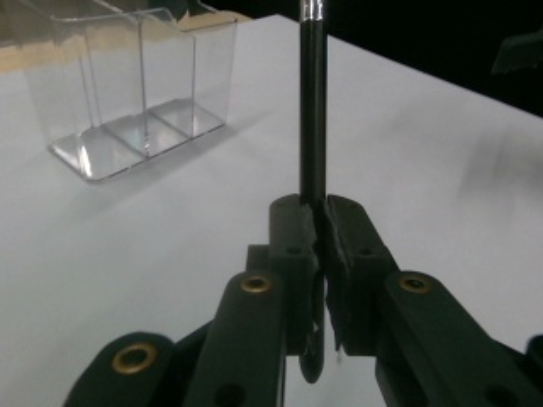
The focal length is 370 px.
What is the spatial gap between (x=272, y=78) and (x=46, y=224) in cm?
27.3

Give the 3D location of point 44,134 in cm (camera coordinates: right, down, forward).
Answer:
(-15.0, -4.6, 24.4)

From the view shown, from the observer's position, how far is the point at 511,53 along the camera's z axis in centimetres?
26.3

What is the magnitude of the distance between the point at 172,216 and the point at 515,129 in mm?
394

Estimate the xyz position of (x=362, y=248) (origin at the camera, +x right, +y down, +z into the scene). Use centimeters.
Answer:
(1.9, 0.9, 7.8)

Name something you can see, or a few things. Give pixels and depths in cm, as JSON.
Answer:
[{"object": "pen", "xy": [311, 102], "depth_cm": 8.4}]

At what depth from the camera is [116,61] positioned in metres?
0.202

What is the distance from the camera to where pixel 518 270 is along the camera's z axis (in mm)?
244

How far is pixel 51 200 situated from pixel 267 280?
198mm

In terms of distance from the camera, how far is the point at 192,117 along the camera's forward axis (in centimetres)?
27.4

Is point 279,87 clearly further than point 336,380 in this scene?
Yes

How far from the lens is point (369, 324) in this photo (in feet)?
0.254

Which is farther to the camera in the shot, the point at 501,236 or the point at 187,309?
the point at 501,236

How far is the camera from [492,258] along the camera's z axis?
24.9cm

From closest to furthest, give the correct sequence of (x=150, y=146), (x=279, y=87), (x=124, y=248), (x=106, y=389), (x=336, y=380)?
1. (x=106, y=389)
2. (x=336, y=380)
3. (x=124, y=248)
4. (x=150, y=146)
5. (x=279, y=87)

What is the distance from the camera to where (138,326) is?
0.563ft

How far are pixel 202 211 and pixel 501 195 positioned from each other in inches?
9.85

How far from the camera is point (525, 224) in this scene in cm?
28.3
